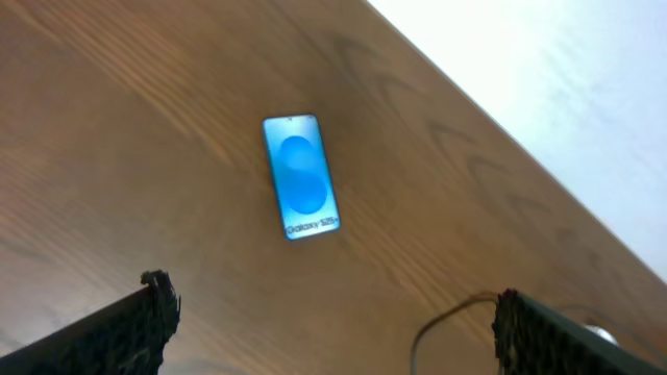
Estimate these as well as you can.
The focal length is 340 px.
With respect to the gripper, is the phone at pixel 293,136 located on the left or on the right?
=> left
Is the phone at pixel 293,136 still farther away than 190mm along the line the tool tip is pointing?
=> yes
